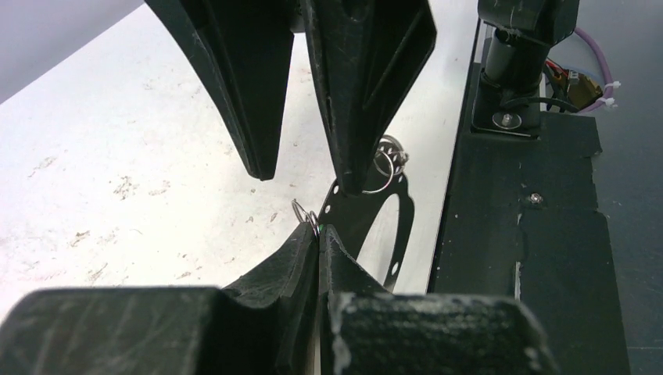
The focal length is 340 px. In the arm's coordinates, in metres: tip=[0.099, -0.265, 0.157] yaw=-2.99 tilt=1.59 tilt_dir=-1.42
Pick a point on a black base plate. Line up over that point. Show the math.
Black base plate: pixel (532, 235)
Where the gripper would land: (343, 336)
Error right in the image ≈ 0.167 m
Error up in the image ≈ 0.080 m
Image right, in the arm's axes = (cos(yaw), sin(yaw)) = (cos(-2.99), sin(-2.99)) = (-0.989, -0.151)
Image up, in the arm's axes = (-sin(yaw), cos(yaw)) = (0.151, -0.989)
Move = error right * image right + error up * image up = 0.167 * (-0.989, -0.151) + 0.080 * (0.151, -0.989) = (-0.153, -0.104) m
New position = tip + move = (0.099, -0.265) + (-0.153, -0.104) = (-0.054, -0.369) m
Length of the move = sqrt((-0.153)^2 + (-0.104)^2) = 0.185 m
Lined up before moving (within 0.02 m)? 0.185 >= 0.02, so no
